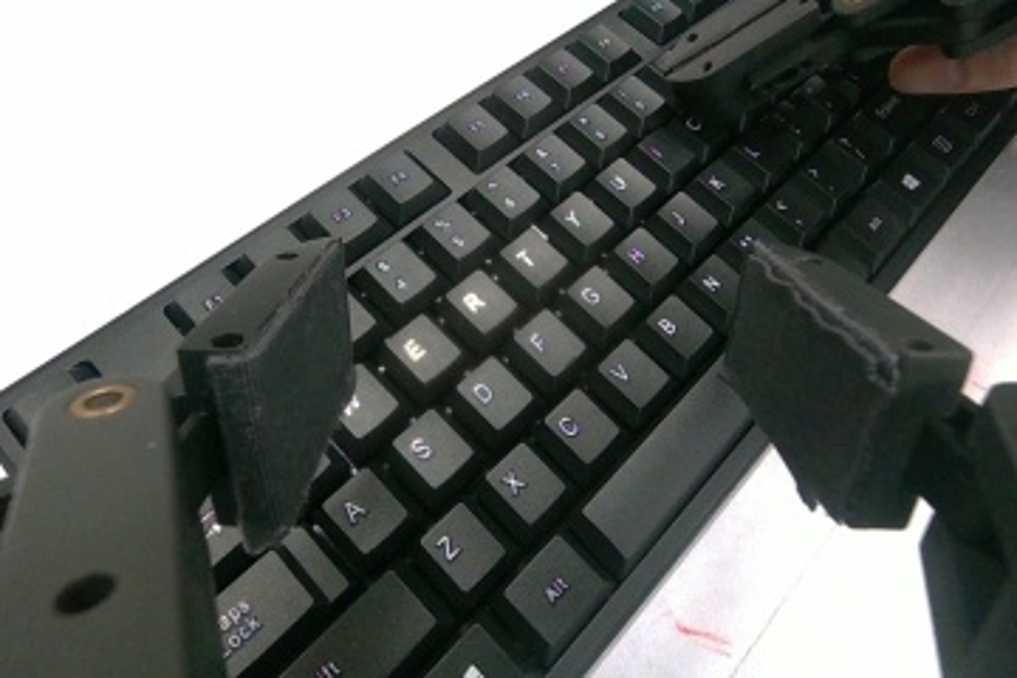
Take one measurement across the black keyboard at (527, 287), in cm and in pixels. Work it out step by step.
Actual size ≈ 13.2 cm
Edge pixels: (422, 124), (691, 542)
Apparent size = √((691 - 422)² + (542 - 124)²) = 497 px
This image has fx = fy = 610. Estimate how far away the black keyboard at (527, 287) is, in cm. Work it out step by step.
Depth = focal length · actual size / apparent size = 610 · 13.2 / 497 = 16.2 cm
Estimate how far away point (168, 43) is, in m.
0.201
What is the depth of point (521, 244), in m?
0.161
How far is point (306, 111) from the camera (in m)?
0.194
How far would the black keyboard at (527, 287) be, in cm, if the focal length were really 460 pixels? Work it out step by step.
Depth = focal length · actual size / apparent size = 460 · 13.2 / 497 = 12.2 cm
